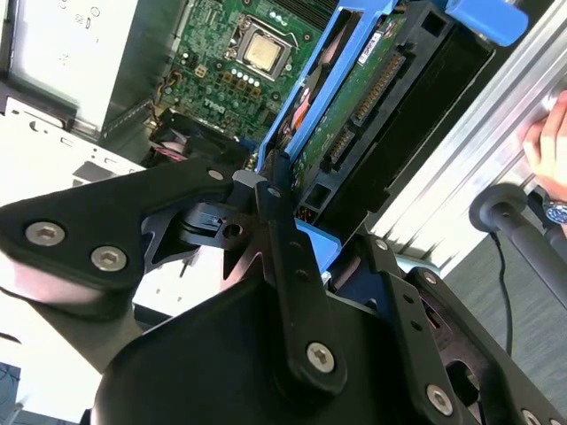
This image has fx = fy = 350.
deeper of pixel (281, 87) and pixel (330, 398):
Pixel (281, 87)
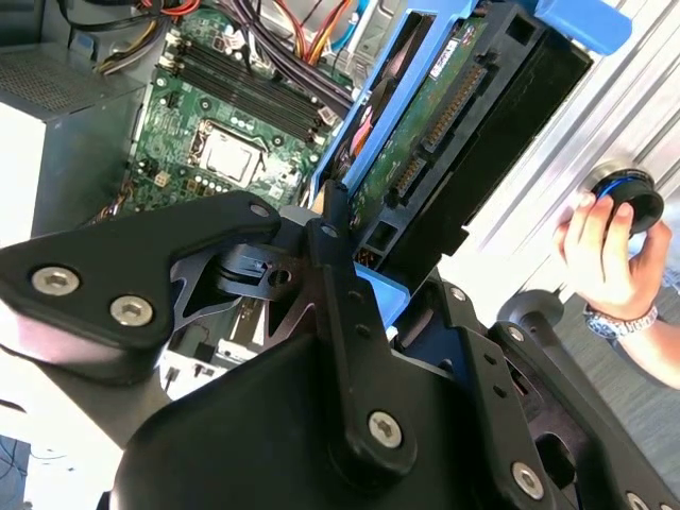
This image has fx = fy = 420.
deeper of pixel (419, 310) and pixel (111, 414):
Pixel (419, 310)
